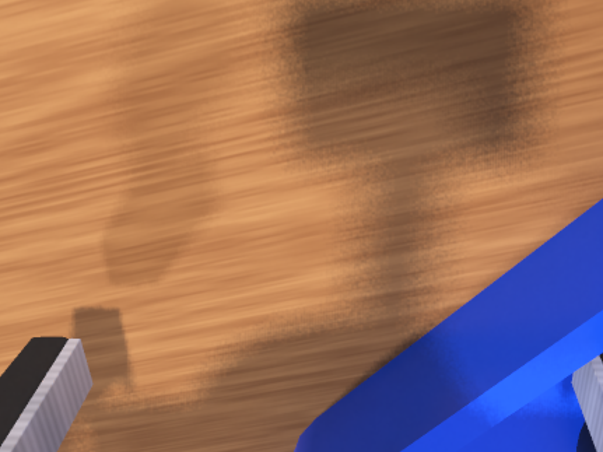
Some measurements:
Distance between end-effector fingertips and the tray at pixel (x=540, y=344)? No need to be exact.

4 cm

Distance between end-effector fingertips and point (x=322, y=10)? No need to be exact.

7 cm

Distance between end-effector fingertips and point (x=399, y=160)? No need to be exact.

4 cm

